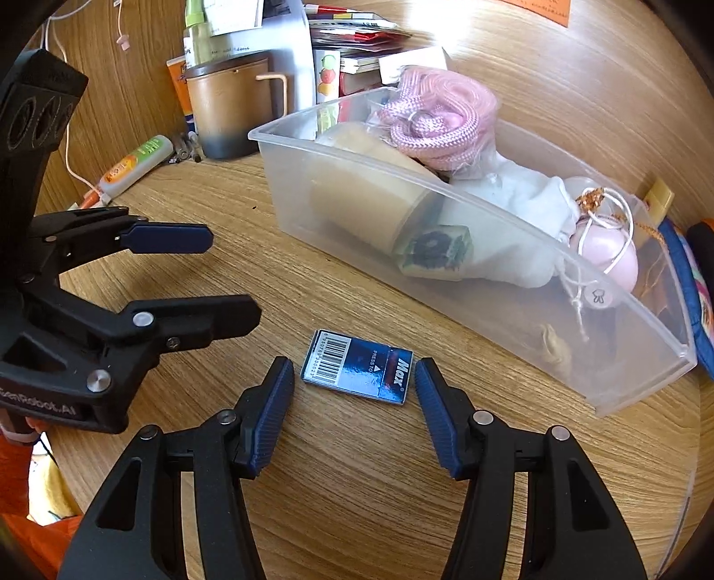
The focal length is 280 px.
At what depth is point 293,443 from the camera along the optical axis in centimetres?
10.6

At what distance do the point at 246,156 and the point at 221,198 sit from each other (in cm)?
8.2

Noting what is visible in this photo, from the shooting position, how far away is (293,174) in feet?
0.431

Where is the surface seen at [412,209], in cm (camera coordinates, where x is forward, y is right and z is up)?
(10.6, 2.4, 3.5)

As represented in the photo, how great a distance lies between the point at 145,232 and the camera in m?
0.119

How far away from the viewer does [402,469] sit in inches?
3.95

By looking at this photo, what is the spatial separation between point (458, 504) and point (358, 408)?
0.066 m

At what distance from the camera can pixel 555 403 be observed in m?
0.114

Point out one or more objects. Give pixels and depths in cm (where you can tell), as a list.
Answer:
- clear plastic bin (513, 312)
- wooden tabletop (357, 469): 10.0 cm
- small blue box (357, 367): 12.1 cm

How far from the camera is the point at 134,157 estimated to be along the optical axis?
228 mm

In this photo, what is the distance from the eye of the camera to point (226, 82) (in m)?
0.176

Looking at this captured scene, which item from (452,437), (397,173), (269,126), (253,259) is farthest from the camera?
(253,259)

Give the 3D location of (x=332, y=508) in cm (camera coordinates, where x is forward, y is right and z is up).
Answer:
(9.0, -0.8, -8.8)

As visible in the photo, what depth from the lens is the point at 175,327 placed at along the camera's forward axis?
7.7 cm

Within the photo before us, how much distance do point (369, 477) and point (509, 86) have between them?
379 millimetres

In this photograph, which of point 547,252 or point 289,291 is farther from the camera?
point 289,291

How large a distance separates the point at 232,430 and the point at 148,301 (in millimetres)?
50

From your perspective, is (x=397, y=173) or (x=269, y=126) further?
(x=269, y=126)
